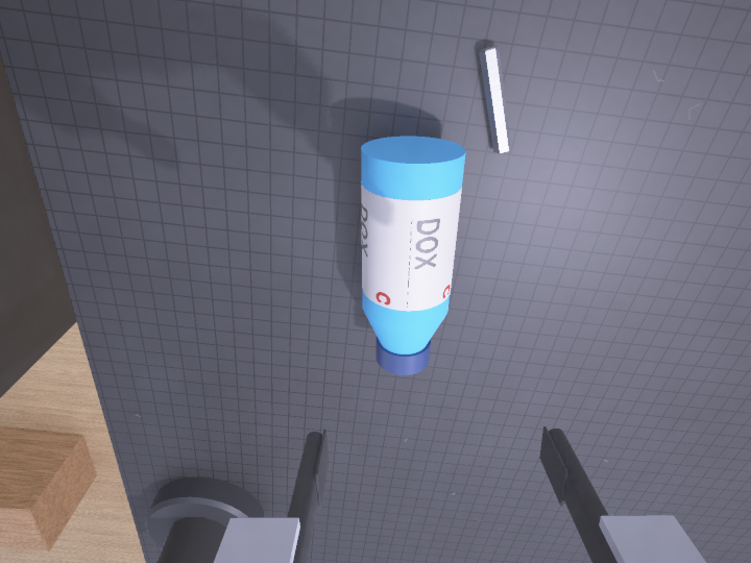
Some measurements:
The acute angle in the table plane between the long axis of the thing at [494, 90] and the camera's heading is 18°.
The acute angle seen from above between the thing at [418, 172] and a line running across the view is 90°.
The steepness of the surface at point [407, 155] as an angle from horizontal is 90°.
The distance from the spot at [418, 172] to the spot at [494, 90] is 0.056 m.
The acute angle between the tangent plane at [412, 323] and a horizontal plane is 7°.
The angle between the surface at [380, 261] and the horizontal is 37°.
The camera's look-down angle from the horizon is 59°.
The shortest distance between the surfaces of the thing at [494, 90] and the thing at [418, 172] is 0.019 m.
